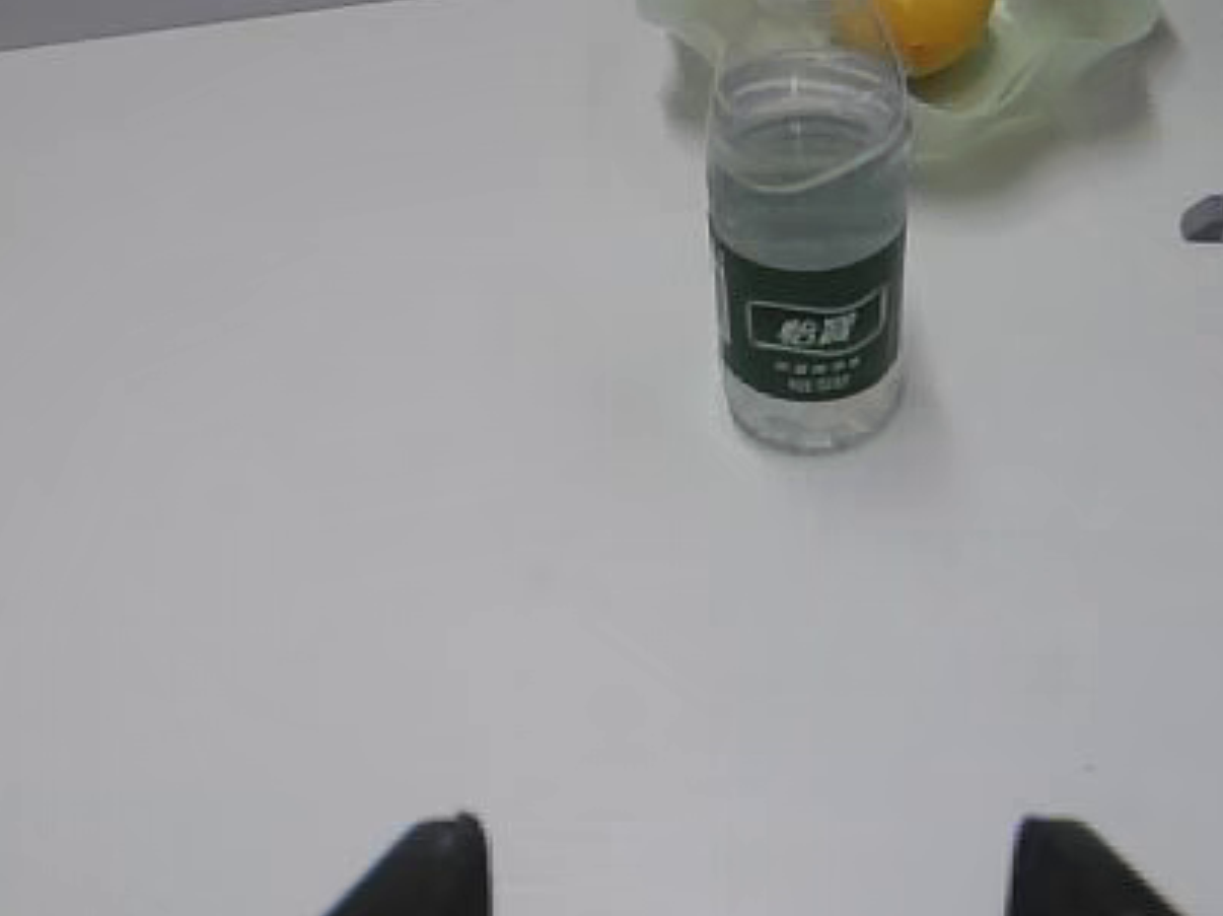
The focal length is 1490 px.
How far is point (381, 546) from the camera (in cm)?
46.9
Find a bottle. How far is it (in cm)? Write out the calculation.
Position in the image: (807, 108)
Endpoints: (710, 159), (908, 159)
Apparent size = 908 - 710 = 198 px
Actual size ≈ 5.5 cm
Distance = focal length × actual size / apparent size = 1490 × 5.5 / 198 = 41.4 cm
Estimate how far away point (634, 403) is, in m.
0.504
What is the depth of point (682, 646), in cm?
43.5
